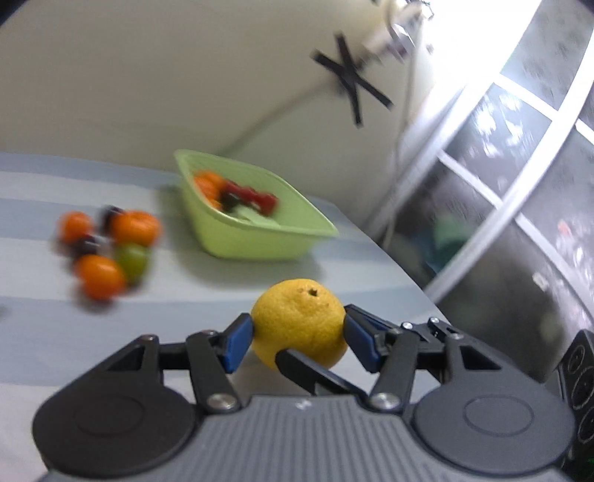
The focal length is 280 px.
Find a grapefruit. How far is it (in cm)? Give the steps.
Pixel: (299, 322)
Opposite edges: (254, 325), (343, 322)
Apparent size = sqrt((343 - 254)**2 + (325 - 322)**2) = 89 px
Real size ~ 4.4 cm
Distance = focal length * real size / apparent size = 280 * 4.4 / 89 = 13.8 cm
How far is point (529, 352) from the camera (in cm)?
39.8
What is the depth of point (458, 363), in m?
0.069
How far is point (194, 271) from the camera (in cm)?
22.0
